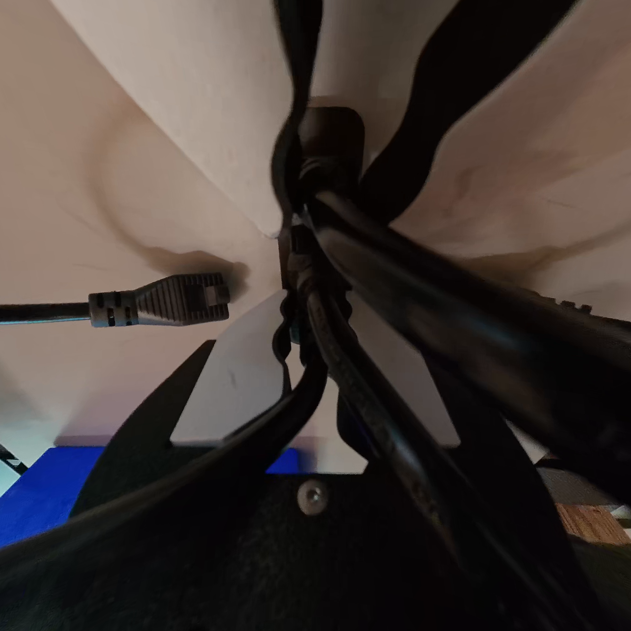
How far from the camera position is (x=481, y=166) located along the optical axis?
0.130 m

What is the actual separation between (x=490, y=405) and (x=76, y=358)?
27.4 centimetres

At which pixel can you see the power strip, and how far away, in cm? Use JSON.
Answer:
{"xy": [191, 102], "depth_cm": 3.1}

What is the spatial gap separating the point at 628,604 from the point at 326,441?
0.205m

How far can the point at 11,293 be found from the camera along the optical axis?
17.4 cm

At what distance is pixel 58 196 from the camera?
5.50 inches

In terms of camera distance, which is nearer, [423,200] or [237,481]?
[237,481]

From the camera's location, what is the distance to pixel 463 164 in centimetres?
13.0

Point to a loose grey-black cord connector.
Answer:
(184, 300)

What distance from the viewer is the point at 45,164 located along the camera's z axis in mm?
131

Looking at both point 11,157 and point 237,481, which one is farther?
point 11,157

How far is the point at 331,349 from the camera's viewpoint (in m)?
0.072

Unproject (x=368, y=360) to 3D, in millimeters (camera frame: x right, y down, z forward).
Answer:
(14, 12, 69)

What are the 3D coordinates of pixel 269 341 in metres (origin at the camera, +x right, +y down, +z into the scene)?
(-0.016, 0.009, 0.093)

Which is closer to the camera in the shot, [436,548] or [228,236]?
[436,548]

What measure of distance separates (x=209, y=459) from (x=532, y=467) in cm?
7.0

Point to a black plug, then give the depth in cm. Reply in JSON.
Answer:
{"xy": [327, 147], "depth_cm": 12.0}

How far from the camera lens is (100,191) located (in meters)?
0.138

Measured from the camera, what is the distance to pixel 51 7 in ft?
0.330

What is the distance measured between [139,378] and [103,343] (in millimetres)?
41
